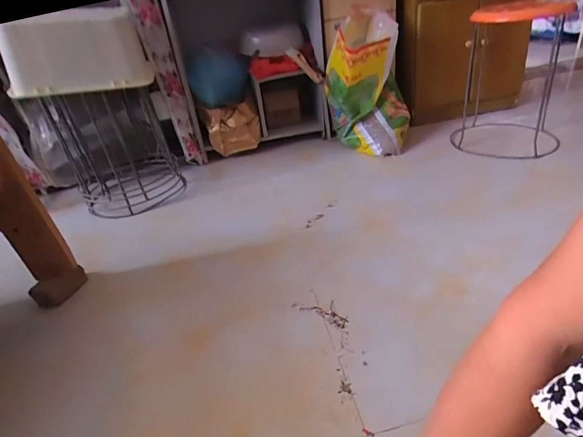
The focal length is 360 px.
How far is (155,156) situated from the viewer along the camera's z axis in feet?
4.230

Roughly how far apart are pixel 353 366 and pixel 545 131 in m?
1.042

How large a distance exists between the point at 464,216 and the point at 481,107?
0.624 meters

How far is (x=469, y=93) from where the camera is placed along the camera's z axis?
127.5 centimetres

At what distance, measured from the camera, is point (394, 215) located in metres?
0.985

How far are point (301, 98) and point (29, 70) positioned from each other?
2.613ft

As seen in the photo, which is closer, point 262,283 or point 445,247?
point 262,283

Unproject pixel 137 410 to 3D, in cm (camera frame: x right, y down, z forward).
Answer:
(-25.8, 32.2, 60.2)

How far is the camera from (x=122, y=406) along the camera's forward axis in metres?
0.601

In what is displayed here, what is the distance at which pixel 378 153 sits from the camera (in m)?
1.202

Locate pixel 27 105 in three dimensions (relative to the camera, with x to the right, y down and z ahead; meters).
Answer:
(-0.840, -0.361, 1.141)

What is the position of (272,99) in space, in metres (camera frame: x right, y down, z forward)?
(-0.068, -0.429, 1.295)

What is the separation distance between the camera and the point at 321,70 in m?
1.218

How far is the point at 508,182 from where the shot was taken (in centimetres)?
98.5

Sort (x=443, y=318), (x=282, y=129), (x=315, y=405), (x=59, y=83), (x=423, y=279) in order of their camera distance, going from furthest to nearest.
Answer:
(x=282, y=129)
(x=59, y=83)
(x=423, y=279)
(x=443, y=318)
(x=315, y=405)

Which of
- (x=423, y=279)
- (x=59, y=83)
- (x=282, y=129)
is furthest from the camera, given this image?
(x=282, y=129)

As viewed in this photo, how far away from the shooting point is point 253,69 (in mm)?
1183

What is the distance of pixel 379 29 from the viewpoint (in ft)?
3.457

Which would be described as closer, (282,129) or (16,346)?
(16,346)

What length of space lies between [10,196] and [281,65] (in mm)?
806

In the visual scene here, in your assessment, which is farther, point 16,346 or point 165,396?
point 16,346

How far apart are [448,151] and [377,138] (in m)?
0.225

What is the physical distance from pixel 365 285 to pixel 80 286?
677 millimetres
